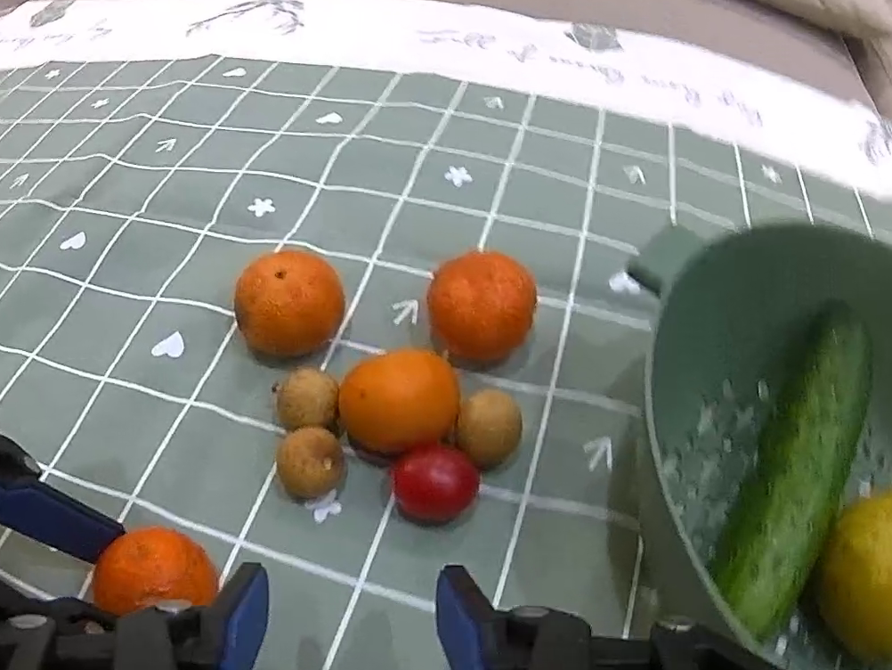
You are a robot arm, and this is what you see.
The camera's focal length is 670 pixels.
**Question:** What's the camera's distance to the small brown round fruit at 312,453? (in centimetres) No need to be exact. Just the number.
**Answer:** 24

**Question:** What's the length of the vector from the green plastic bowl at 727,281 to the small brown round fruit at 312,453? (in centimetres) No need to be exact. Just the number.
**Answer:** 17

**Question:** Wider than 0.99 cm? I mean the small brown round fruit at 312,453. Reply YES or NO.
**Answer:** YES

